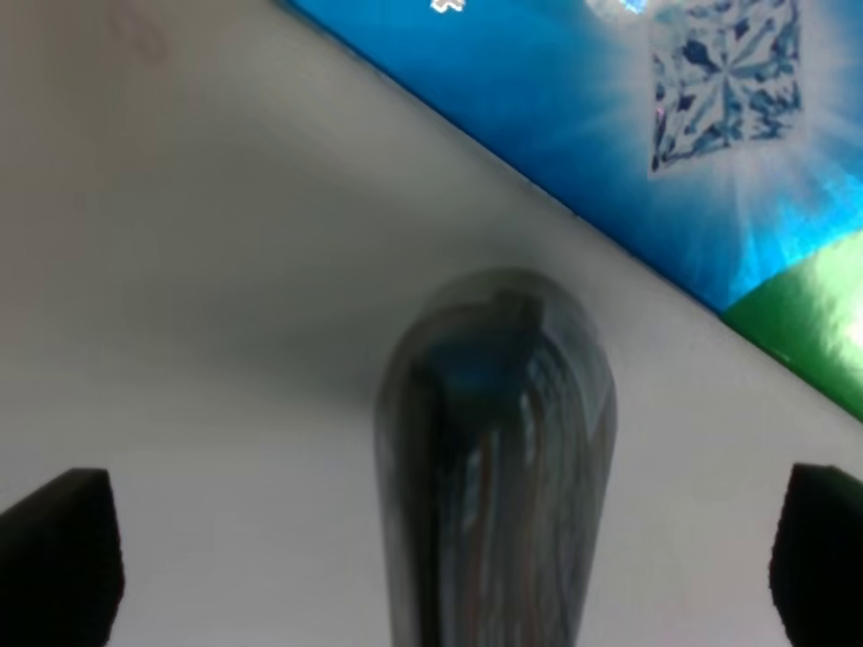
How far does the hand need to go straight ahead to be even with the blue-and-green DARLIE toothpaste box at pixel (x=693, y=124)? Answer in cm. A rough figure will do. Looks like 4cm.
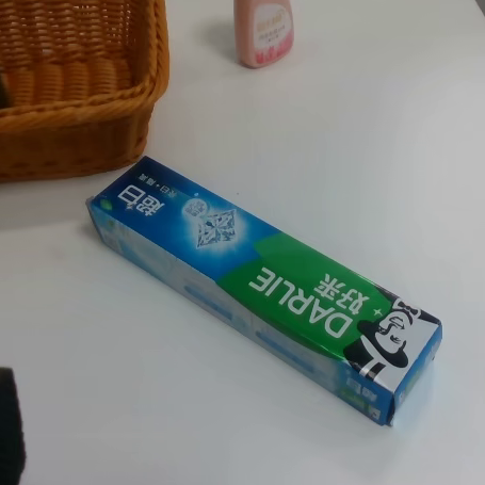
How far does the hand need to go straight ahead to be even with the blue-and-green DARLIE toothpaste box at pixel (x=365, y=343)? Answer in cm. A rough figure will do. Looks like 21cm.
